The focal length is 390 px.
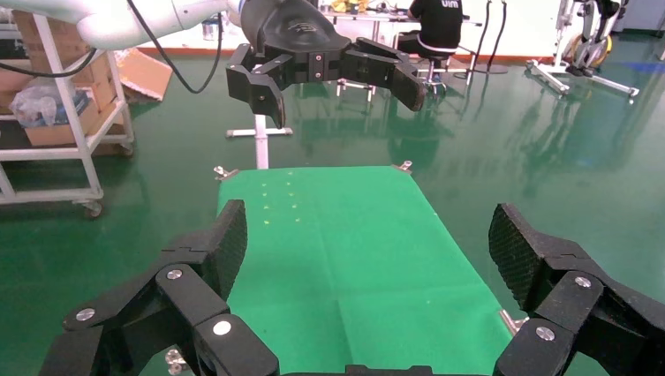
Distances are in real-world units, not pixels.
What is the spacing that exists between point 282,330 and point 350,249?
277mm

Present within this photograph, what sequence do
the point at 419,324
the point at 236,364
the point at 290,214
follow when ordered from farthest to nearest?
the point at 290,214 → the point at 419,324 → the point at 236,364

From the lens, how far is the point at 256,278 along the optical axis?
0.881 metres

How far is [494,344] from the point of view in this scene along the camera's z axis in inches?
27.83

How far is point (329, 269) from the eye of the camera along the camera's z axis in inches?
35.36

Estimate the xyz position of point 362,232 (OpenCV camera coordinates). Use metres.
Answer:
(0.080, 0.117, 1.010)

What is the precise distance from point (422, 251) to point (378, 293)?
0.181 metres

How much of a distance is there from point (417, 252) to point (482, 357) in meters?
0.301

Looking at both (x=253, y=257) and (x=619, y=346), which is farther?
(x=253, y=257)

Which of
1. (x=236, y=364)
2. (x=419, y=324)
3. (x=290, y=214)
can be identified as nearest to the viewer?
(x=236, y=364)

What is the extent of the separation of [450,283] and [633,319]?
799 mm

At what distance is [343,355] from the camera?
2.302ft

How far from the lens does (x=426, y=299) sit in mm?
809

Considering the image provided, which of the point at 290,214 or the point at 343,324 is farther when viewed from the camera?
the point at 290,214

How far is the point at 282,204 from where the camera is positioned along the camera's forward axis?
1.136 m

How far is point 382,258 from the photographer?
0.923 m

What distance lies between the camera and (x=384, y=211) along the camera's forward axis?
1.090 m

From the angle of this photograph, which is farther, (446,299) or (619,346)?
(446,299)

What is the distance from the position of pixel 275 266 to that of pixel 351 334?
26.0 cm

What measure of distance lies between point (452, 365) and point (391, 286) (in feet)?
0.705

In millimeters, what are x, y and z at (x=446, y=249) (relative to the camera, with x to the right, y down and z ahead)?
(283, 153, 945)

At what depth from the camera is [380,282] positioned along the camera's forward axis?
2.816ft

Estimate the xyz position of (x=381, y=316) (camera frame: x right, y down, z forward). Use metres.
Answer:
(0.099, 0.261, 0.775)
